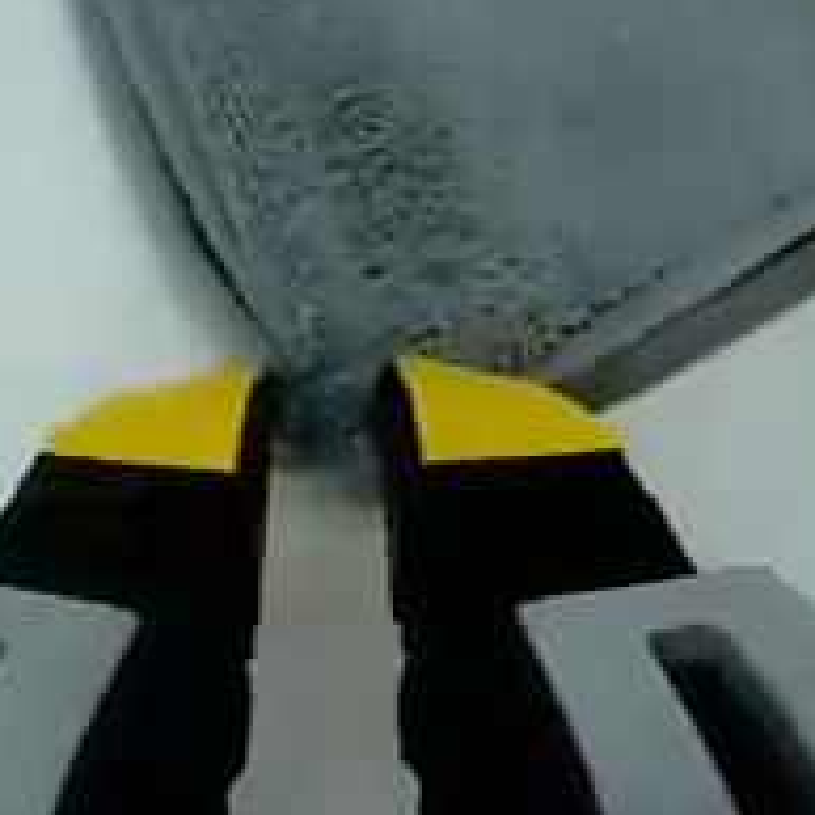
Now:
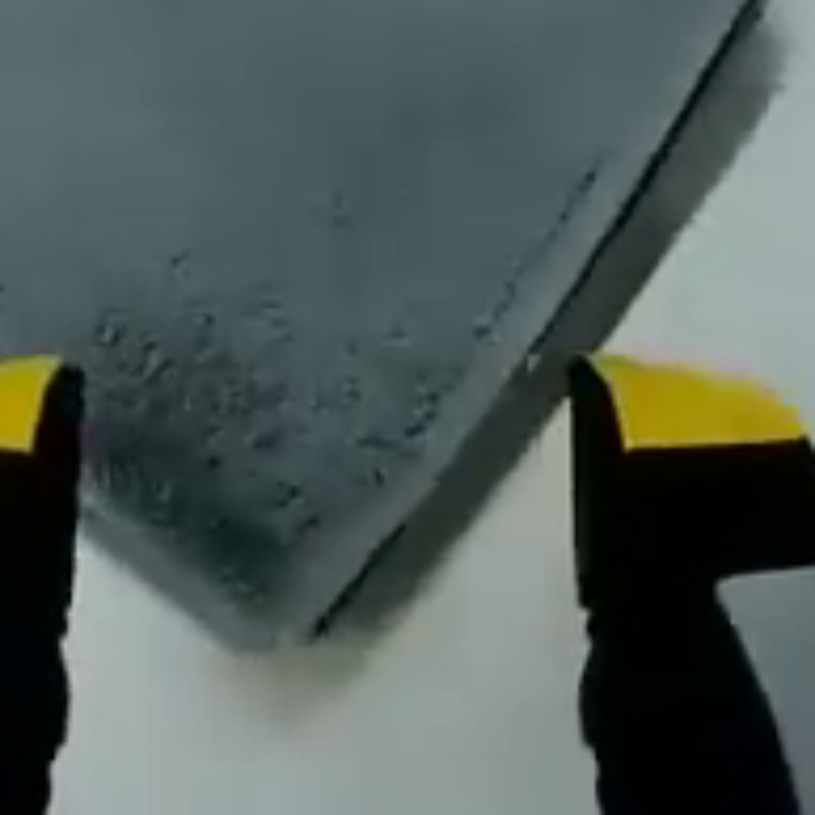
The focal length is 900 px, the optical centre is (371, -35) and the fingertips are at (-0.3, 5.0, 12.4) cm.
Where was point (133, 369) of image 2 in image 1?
[351, 137]
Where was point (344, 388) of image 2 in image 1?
[533, 257]
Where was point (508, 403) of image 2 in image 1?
[643, 346]
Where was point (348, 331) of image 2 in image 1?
[553, 212]
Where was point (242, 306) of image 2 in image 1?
[486, 138]
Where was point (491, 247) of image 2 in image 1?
[692, 204]
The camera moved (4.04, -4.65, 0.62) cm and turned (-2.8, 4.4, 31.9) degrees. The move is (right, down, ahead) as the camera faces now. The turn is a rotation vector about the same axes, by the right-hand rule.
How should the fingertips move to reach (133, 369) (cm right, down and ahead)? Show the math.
Same point in image 1: (351, 137)
Lens distortion: too large to triangulate
Estimated depth ≈ 13.7 cm
Right of the camera ≈ -4.0 cm
Down from the camera ≈ 6.8 cm
From the fingertips = (right, down, depth) - fingertips = (-4.0, 6.8, 13.7) - (-0.3, 5.0, 12.4) = (-3.7, 1.8, 1.3) cm
If I closed now, would that point be between the fingertips? maybe
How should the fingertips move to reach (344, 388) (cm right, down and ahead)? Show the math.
Same point in image 1: (533, 257)
Lens distortion: too large to triangulate
Estimated depth ≈ 13.3 cm
Right of the camera ≈ -0.4 cm
Down from the camera ≈ 6.8 cm
From the fingertips = (right, down, depth) - fingertips = (-0.4, 6.8, 13.3) - (-0.3, 5.0, 12.4) = (-0.1, 1.8, 0.9) cm
If I closed now, would that point be between the fingertips? maybe
